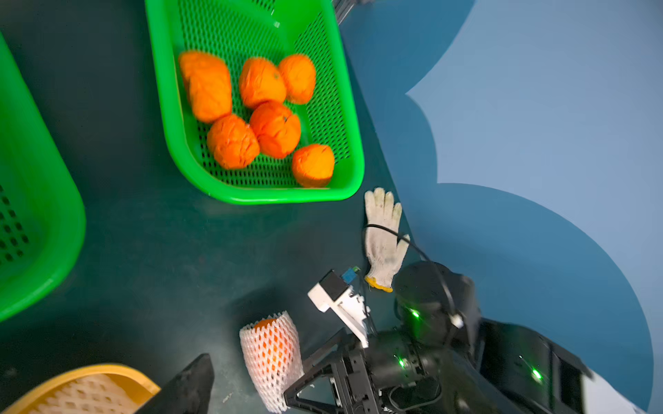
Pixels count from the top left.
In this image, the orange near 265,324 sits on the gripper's left.
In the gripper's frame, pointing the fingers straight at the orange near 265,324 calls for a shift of 0.074 m left and 0.140 m down.
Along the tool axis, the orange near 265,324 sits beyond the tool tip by 0.134 m.
